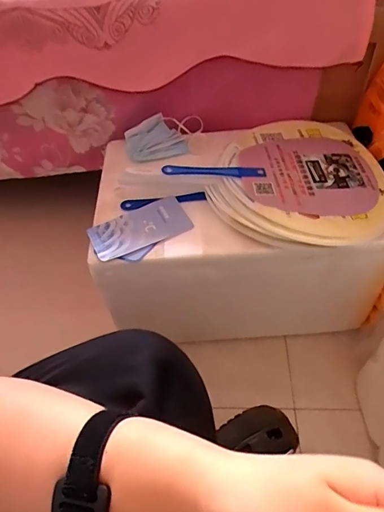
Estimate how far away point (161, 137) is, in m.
0.581
